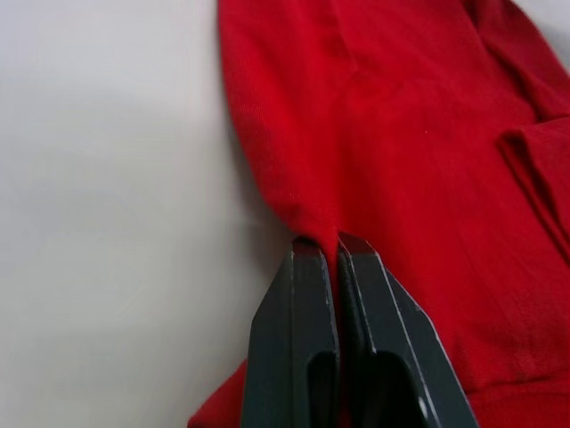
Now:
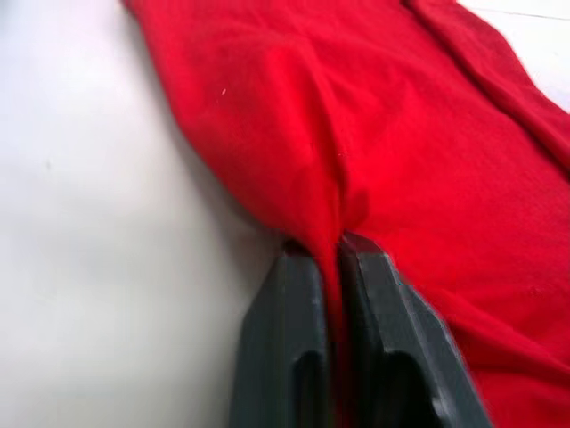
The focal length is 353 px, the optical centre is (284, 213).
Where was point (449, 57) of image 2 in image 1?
out of view
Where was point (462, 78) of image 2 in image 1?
out of view
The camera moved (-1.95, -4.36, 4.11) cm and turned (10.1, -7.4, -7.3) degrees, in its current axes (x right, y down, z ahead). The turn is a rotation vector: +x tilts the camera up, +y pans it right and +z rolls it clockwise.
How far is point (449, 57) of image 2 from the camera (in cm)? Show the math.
Same point in image 1: out of view, so can't triangulate
Depth ≈ 20.2 cm
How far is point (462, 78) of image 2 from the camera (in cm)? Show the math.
Same point in image 1: out of view, so can't triangulate
Depth ≈ 19.0 cm
